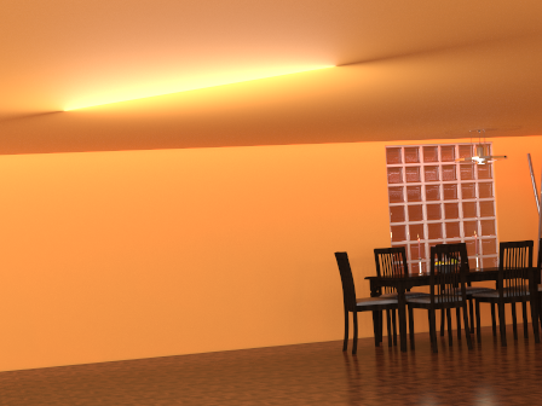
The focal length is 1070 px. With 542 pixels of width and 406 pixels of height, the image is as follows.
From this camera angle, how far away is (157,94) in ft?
18.5

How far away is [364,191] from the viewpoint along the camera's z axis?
31.6ft

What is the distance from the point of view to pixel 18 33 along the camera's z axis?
390 centimetres

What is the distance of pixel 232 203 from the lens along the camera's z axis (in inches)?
366

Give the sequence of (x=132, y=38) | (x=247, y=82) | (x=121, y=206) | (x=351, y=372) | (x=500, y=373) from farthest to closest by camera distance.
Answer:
(x=121, y=206)
(x=351, y=372)
(x=500, y=373)
(x=247, y=82)
(x=132, y=38)

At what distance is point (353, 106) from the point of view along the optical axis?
6.67 m

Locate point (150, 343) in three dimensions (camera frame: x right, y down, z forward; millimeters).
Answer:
(-1016, 1192, 9037)

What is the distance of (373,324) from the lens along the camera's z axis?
8747 mm

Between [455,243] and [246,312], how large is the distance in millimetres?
1922

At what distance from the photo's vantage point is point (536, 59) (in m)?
5.22

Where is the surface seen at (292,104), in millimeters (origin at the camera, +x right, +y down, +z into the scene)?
(126, -578, 6371)

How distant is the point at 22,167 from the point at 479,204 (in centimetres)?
413

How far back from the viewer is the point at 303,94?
19.6ft

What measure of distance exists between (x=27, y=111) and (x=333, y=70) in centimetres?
183

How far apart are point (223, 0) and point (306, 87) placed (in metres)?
2.16

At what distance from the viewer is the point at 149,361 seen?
8.69 m

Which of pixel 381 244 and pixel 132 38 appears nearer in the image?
pixel 132 38

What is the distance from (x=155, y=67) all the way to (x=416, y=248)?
540 cm

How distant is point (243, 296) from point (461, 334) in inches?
76.1

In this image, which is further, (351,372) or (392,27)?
(351,372)

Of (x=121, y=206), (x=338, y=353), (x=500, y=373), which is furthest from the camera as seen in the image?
(x=121, y=206)

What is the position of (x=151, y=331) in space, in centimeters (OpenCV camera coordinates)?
(-101, 109, 904)

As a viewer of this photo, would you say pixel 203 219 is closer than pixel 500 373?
No
